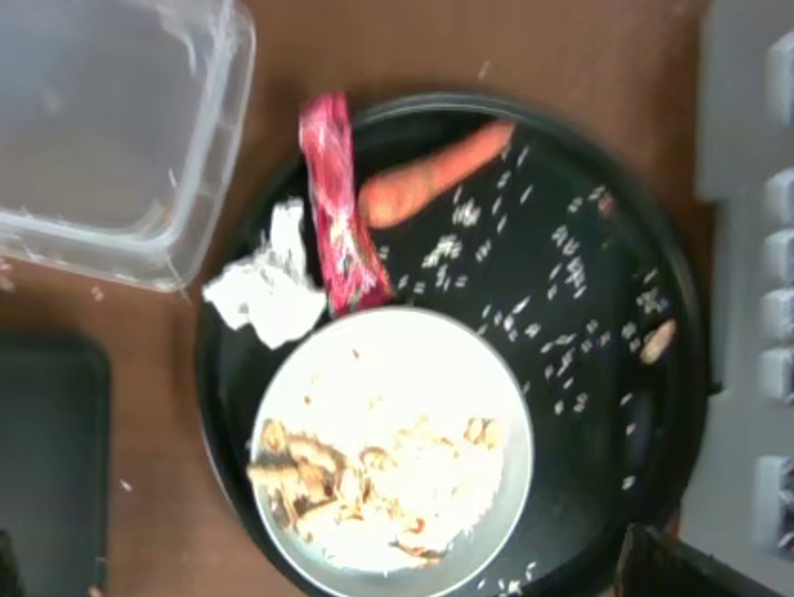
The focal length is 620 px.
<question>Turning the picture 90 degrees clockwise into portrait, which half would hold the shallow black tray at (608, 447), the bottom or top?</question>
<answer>Bottom</answer>
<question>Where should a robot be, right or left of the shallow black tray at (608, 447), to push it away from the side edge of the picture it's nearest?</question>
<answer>Right</answer>
